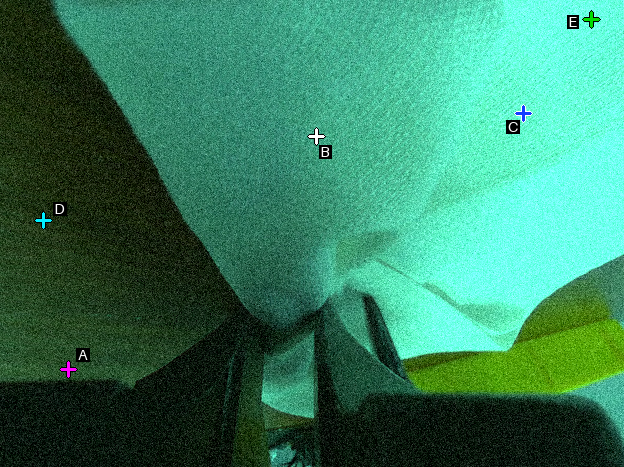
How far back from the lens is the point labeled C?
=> 9.0 cm
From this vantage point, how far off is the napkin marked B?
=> 7.2 cm
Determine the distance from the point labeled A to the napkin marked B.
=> 14.9 cm
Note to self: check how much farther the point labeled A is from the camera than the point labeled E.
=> 8.5 cm
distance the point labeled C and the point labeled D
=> 10.9 cm
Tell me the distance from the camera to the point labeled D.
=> 8.7 cm
